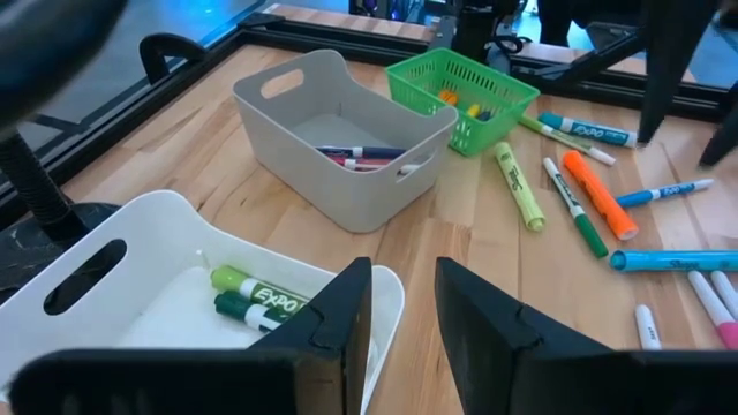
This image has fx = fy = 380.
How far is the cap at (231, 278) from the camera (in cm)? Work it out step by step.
Physical size: about 2.6 cm
Edges: (211, 278), (245, 278)
Apparent size = 245 - 211 = 34 px
Depth = focal length * physical size / apparent size = 380 * 2.6 / 34 = 29.1 cm
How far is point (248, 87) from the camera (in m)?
0.378
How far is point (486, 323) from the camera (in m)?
0.071
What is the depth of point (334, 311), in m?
0.072
